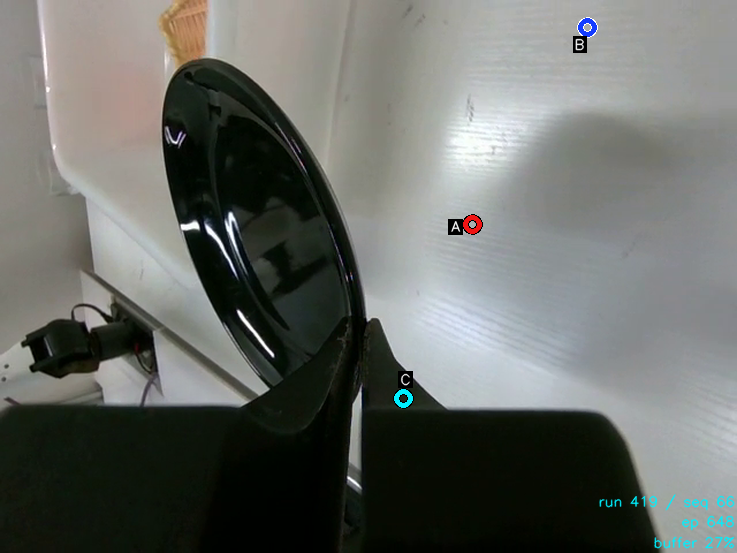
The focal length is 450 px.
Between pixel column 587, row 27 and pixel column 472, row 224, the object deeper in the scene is pixel column 472, row 224.
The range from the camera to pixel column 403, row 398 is 8 centimeters.
